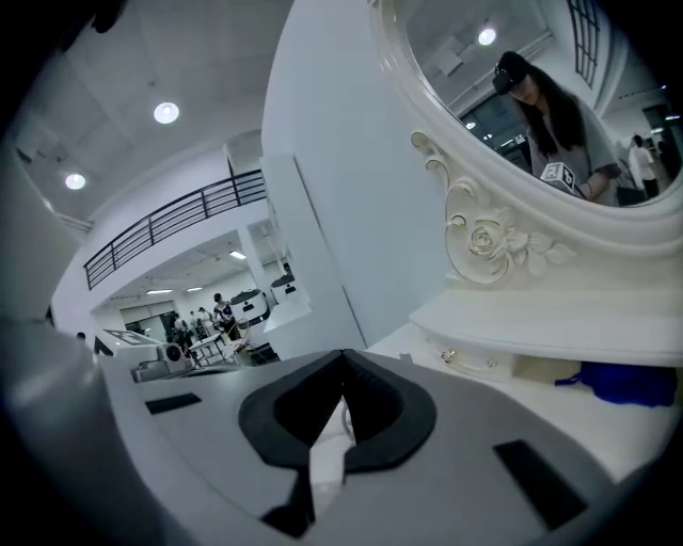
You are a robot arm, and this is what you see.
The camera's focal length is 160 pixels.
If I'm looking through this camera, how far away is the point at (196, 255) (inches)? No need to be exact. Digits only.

114

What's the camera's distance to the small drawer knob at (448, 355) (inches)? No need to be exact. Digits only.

8

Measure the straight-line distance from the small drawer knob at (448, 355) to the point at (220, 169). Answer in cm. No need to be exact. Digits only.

477

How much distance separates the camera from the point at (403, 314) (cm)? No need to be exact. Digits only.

56

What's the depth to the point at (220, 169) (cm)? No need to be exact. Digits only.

285

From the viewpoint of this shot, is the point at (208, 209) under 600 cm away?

Yes

